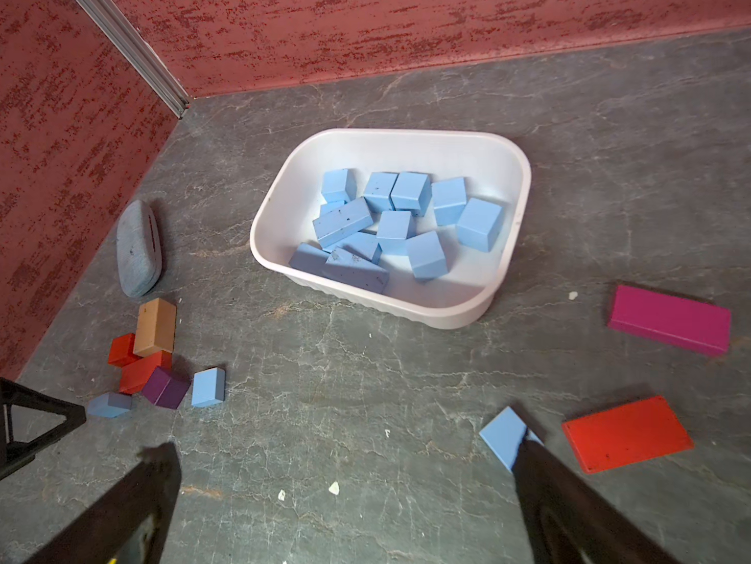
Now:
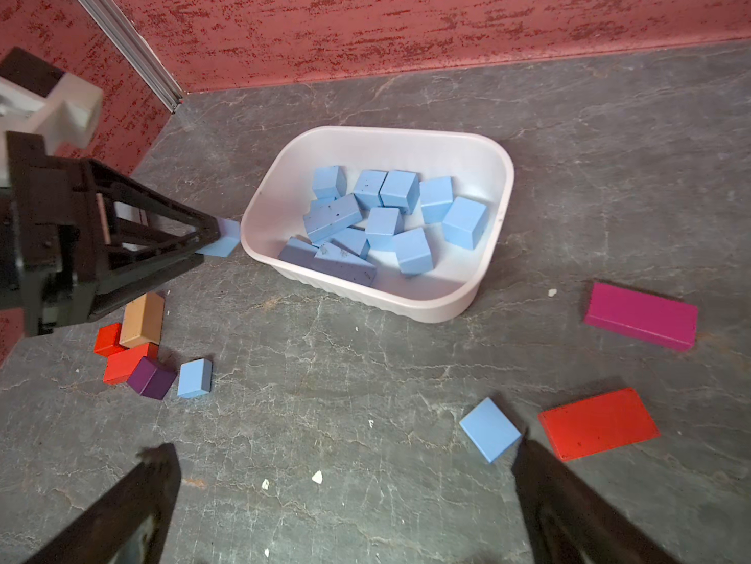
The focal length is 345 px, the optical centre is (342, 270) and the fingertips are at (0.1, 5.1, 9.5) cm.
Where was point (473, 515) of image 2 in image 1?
[496, 528]
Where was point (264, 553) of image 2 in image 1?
out of view
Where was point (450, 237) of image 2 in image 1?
[464, 240]
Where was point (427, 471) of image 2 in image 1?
[446, 482]
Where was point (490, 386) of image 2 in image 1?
[510, 394]
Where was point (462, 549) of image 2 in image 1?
out of view
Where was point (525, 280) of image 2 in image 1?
[544, 283]
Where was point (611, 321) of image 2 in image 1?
[637, 326]
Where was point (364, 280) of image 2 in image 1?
[376, 286]
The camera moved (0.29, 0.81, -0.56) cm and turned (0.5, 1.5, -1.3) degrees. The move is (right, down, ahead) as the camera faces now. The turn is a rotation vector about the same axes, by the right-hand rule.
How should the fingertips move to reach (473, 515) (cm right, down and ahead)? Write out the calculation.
Same point in image 1: (496, 528)
Lens distortion: small
Without the rotation = (496, 528) rotated by (-0.5, -1.5, 1.3) degrees = (480, 533)
Parallax in y = 533 - 515 = 18 px
Pixels from centre = 533 - 270 = 263 px
Depth = (focal length * move down - pixels from centre * move ahead) / parallax = (345 * 0.81 - 263 * (-0.56)) / 18 = (279.45 - (-147.28)) / 18 = 426.73 / 18 = 23.7 cm
Right of the camera ≈ 9.1 cm
Down from the camera ≈ 15.7 cm
From the fingertips = (right, down, depth) - fingertips = (9.1, 15.7, 23.7) - (0.1, 5.1, 9.5) = (9.0, 10.6, 14.2) cm
Between the fingers? no
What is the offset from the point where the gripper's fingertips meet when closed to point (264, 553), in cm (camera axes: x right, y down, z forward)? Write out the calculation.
Same point in image 1: out of view, so can't triangulate
Estimated depth ≈ 27.1 cm
Right of the camera ≈ -6.1 cm
Down from the camera ≈ 20.7 cm
From the fingertips = (right, down, depth) - fingertips = (-6.1, 20.7, 27.1) - (0.1, 5.1, 9.5) = (-6.2, 15.6, 17.6) cm
Between the fingers? no
